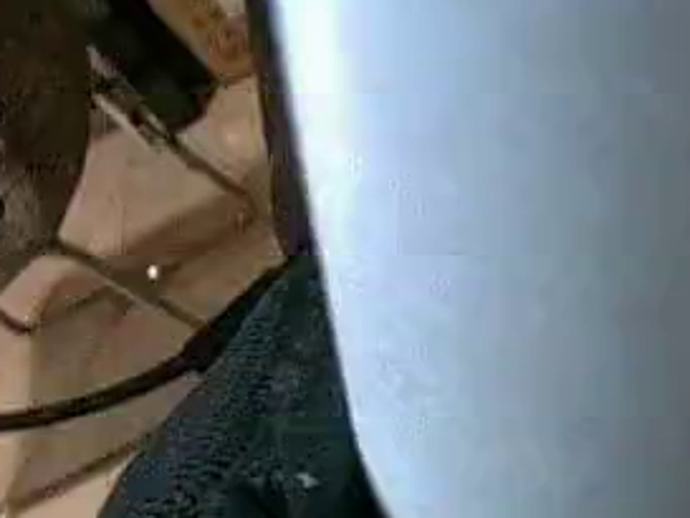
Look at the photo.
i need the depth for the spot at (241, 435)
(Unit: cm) 7.5 centimeters
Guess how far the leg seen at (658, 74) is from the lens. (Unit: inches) 1.9 inches
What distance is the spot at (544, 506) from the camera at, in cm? 6.5 centimeters
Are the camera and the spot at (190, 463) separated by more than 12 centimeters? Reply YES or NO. NO
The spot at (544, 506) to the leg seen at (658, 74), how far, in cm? 3.1 centimeters
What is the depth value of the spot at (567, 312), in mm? 57 millimeters
